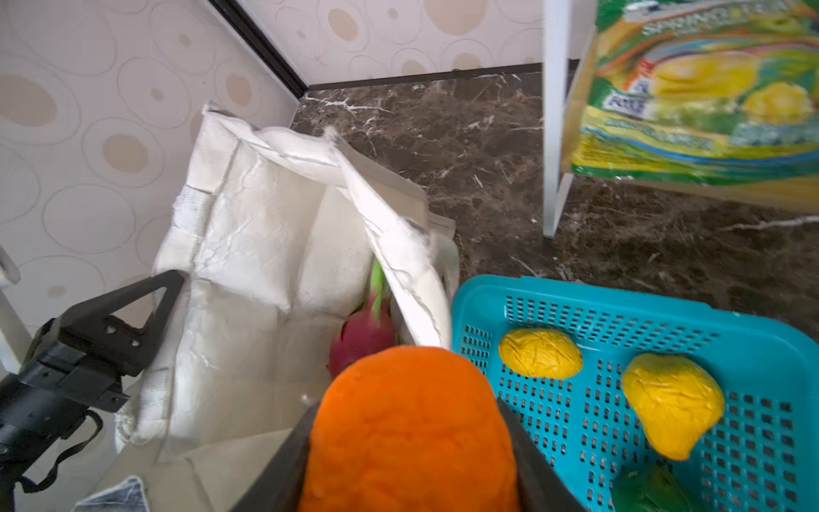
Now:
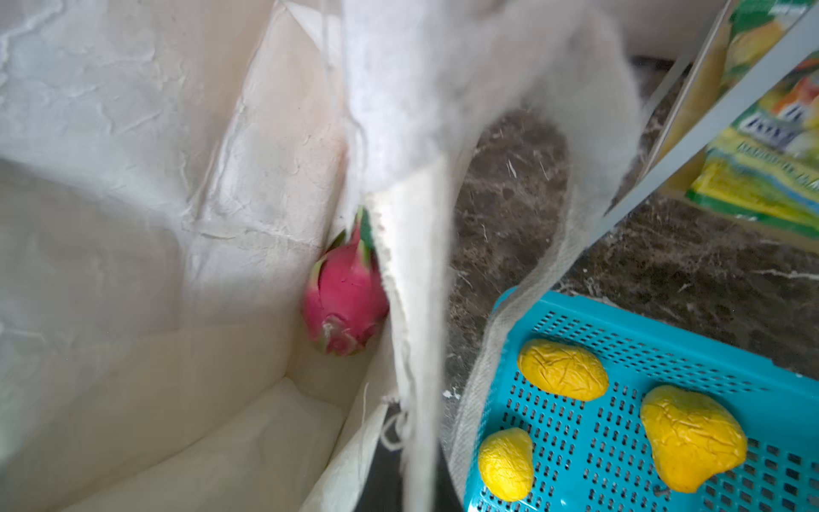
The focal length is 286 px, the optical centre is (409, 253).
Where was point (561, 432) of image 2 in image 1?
[552, 416]
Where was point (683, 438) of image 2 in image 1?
[656, 399]
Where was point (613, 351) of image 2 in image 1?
[580, 326]
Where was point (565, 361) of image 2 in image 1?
[534, 342]
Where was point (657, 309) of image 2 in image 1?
[631, 282]
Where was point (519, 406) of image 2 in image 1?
[509, 397]
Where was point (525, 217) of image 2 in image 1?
[495, 220]
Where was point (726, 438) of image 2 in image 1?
[695, 393]
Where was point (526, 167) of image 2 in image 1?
[490, 177]
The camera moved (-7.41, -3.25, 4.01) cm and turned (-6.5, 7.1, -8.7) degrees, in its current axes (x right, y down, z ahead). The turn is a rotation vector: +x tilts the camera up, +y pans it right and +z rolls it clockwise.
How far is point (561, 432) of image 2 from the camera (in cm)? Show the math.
Match in image 1: (552, 416)
Lens distortion: small, but non-square pixels can throw off triangulation
Depth by eye ≈ 31.8 cm
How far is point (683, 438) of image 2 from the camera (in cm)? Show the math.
Match in image 1: (656, 399)
Lens distortion: small, but non-square pixels can throw off triangulation
Depth by eye ≈ 25.0 cm
